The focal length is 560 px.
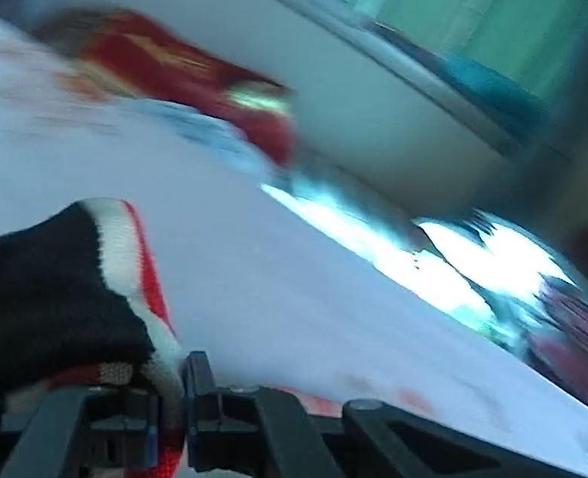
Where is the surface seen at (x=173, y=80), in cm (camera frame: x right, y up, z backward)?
(-30.2, 41.0, -138.1)

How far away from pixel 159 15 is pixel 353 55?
26.71 inches

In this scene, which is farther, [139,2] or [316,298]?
[139,2]

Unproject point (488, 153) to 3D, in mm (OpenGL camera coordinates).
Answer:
(756, 317, -2051)

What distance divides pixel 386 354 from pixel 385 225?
4.283ft

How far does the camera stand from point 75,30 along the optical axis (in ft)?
5.191

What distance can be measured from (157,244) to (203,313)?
0.215 feet

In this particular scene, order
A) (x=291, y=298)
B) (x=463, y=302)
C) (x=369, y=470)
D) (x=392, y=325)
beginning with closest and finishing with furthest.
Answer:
1. (x=369, y=470)
2. (x=291, y=298)
3. (x=392, y=325)
4. (x=463, y=302)

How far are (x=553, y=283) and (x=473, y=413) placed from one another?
892mm

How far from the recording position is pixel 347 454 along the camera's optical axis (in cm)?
9.2

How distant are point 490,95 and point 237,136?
1.478 m

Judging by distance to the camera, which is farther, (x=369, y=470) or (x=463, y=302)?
(x=463, y=302)

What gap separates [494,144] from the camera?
2.042 meters

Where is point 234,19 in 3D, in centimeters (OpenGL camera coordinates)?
(-18.1, 74.1, -178.9)

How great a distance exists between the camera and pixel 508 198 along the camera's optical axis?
202.6 centimetres

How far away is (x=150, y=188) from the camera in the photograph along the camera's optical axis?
0.458 meters

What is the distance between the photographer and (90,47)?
1.329 meters

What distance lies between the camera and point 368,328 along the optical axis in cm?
51.0

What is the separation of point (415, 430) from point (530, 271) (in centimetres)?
138.1

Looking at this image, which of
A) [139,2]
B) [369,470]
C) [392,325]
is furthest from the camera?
[139,2]

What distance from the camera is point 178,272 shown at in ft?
1.302

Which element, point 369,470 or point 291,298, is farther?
point 291,298

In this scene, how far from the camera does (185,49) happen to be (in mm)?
1696
